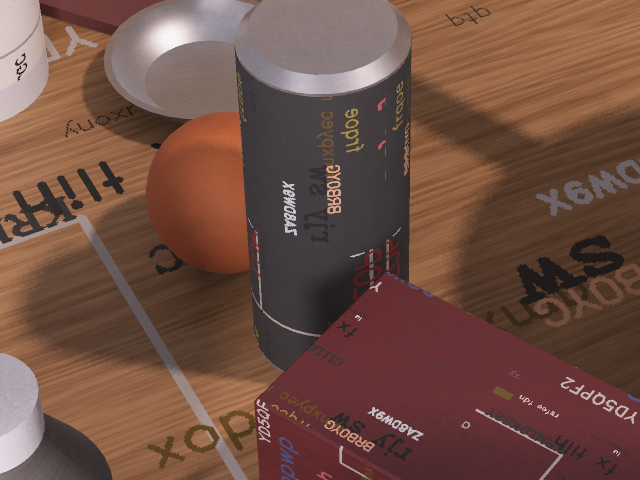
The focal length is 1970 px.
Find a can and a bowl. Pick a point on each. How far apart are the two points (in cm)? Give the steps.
Can: at (322, 160), depth ≈ 58.8 cm
Bowl: at (178, 58), depth ≈ 78.5 cm
Difference in the image plane ≈ 7.5 cm
Depth difference = 78.5 - 58.8 = 19.7 cm
Distance = √(difference in the image plane² + depth difference²) = √(7.5² + 19.7²) = 21.1 cm
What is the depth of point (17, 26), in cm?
74.5
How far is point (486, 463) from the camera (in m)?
0.536
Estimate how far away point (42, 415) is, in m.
0.491
